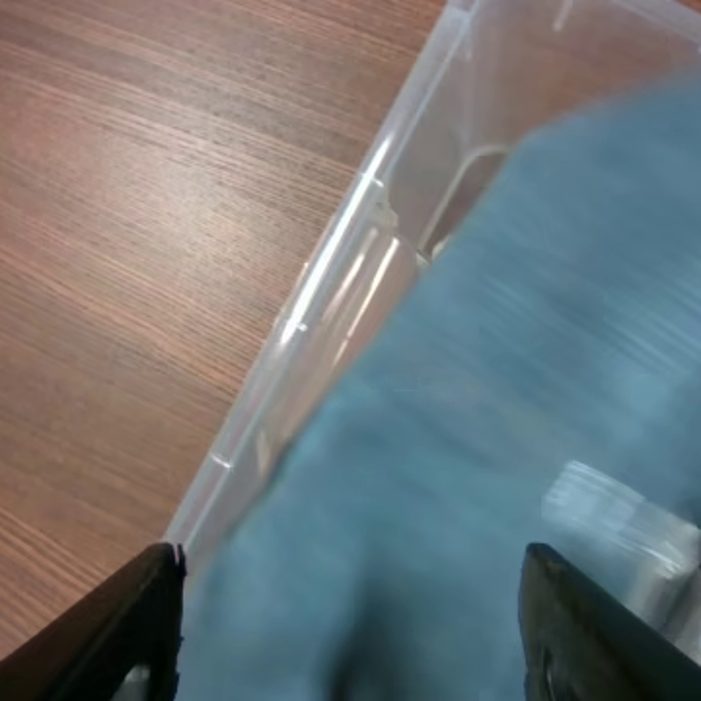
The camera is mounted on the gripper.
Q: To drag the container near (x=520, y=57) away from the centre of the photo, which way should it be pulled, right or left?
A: right
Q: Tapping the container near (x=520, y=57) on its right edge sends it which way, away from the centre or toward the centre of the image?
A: toward the centre
